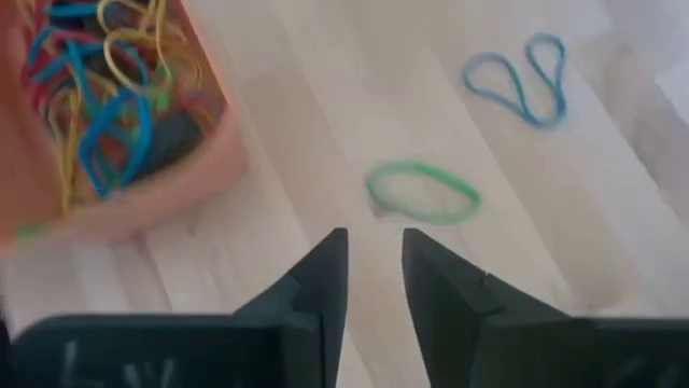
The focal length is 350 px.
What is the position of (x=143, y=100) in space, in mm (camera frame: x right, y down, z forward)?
(-117, -54, 204)

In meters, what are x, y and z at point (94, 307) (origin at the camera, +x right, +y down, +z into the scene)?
(-0.154, 0.071, 0.214)

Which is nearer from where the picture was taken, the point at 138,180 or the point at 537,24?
the point at 138,180

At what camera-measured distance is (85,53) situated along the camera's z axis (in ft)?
0.643

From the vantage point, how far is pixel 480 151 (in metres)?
0.242

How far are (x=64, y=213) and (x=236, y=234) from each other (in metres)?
0.105

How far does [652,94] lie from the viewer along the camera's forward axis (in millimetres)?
255

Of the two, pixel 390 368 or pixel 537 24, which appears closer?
pixel 390 368

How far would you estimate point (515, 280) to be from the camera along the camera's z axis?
223 mm

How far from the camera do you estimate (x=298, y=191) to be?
0.232m

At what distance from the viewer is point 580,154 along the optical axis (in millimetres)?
243

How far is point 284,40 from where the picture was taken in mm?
257

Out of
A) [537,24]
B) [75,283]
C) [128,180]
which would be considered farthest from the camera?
[537,24]

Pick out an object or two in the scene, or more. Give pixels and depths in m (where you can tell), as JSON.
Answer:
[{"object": "green band", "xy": [422, 192]}, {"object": "bin", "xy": [109, 119], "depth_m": 0.207}]

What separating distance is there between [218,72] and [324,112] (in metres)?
0.083

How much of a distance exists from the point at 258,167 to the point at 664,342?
0.727 ft

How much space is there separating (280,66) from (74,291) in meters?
0.199

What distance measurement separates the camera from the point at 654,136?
24.8 centimetres
